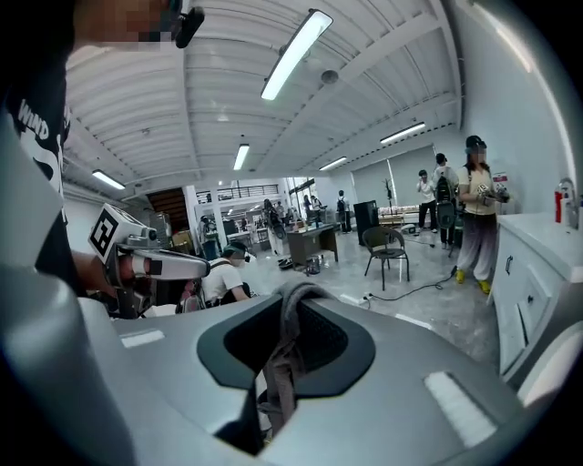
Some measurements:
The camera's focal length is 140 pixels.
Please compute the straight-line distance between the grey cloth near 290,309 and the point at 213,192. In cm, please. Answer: 466 centimetres.
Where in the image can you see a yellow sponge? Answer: Not in this picture.
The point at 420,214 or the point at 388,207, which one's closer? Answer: The point at 420,214.
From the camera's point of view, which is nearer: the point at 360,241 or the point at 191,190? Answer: The point at 360,241.
